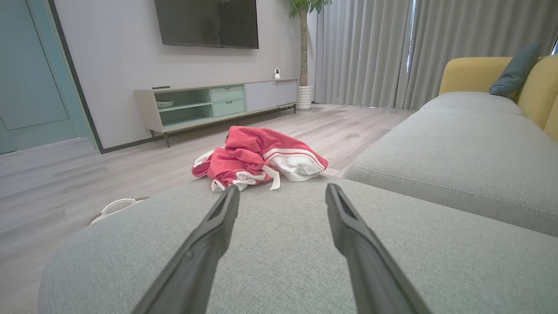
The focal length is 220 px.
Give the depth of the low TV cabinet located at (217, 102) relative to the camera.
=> 223.1 cm
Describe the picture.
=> A gripper's two dark fingers reach over a grey sofa seat toward a crumpled red and white piece of fabric, with a wall-mounted TV, a low cabinet and a potted plant in the background.
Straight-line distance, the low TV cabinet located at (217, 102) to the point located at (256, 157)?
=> 205.2 cm
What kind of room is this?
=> A living room
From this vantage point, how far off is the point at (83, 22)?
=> 155.5 cm
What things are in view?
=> Sofa, cushion, red and white fabric, TV, low cabinet, potted plant, curtains, door
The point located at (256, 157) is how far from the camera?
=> 40.5 cm
